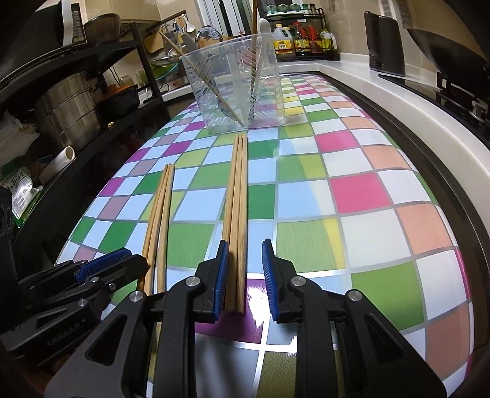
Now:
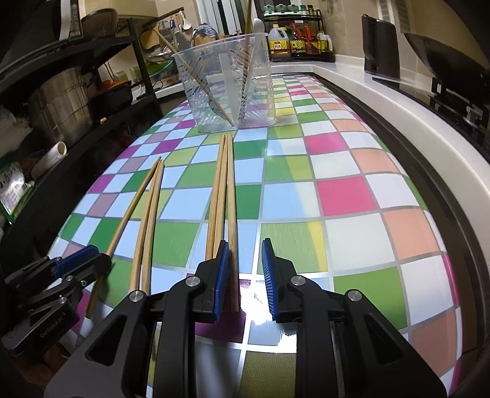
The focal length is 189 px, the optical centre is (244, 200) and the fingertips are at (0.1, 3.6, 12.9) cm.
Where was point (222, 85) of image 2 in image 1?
[231, 86]
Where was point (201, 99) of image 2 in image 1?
[210, 101]
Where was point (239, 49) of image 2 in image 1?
[247, 50]
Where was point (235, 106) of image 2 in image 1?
[244, 106]
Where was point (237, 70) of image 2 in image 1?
[246, 70]
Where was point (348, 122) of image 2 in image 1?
[357, 119]
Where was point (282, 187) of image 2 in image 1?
[296, 186]
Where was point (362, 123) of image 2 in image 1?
[371, 120]
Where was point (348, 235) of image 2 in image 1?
[364, 232]
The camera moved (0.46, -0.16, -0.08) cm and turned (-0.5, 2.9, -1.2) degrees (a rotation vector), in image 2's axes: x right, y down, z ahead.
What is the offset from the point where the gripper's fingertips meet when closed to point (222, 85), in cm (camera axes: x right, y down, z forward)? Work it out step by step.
In image 1: (231, 86)
Lens distortion: too large to triangulate
Depth ≈ 25.3 cm
Right of the camera ≈ -3.4 cm
Down from the camera ≈ -18.0 cm
From the fingertips = (right, down, depth) − fingertips = (-3.4, -18.0, 25.3) − (0.1, 3.6, 12.9) = (-3.5, -21.6, 12.4) cm
Between the fingers? no
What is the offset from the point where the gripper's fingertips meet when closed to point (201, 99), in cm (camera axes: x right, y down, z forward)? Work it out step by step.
In image 1: (210, 101)
Lens distortion: too large to triangulate
Depth ≈ 27.6 cm
Right of the camera ≈ -7.2 cm
Down from the camera ≈ -16.9 cm
From the fingertips = (right, down, depth) − fingertips = (-7.2, -16.9, 27.6) − (0.1, 3.6, 12.9) = (-7.3, -20.5, 14.7) cm
Between the fingers? no
